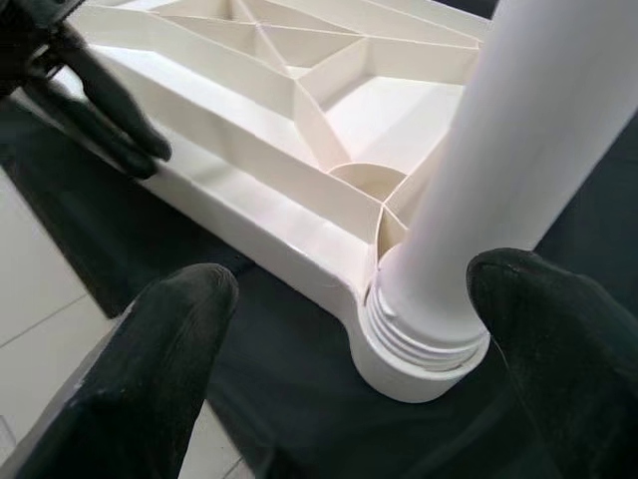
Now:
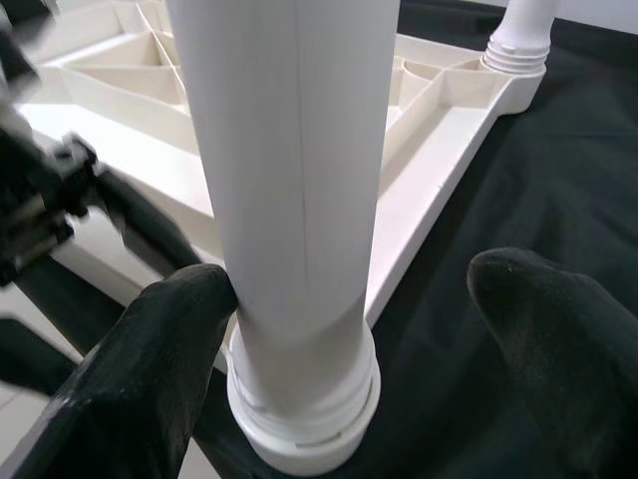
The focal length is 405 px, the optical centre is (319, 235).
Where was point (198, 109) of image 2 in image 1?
moved
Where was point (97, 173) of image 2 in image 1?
moved
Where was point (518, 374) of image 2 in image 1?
on the gripper
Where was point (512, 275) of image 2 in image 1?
on the gripper
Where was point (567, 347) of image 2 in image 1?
on the gripper
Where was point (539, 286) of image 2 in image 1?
on the gripper
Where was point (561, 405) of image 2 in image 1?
on the gripper
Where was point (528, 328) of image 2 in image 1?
on the gripper
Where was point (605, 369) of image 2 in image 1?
on the gripper
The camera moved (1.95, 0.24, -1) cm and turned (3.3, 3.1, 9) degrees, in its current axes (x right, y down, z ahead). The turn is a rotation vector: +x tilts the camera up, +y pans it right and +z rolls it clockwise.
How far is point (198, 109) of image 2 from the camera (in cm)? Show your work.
Match in image 1: it moved, so can't triangulate
Depth by eye ~ 7.1 cm
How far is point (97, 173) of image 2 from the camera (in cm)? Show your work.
Match in image 1: it moved, so can't triangulate
Depth by eye ~ 16.1 cm
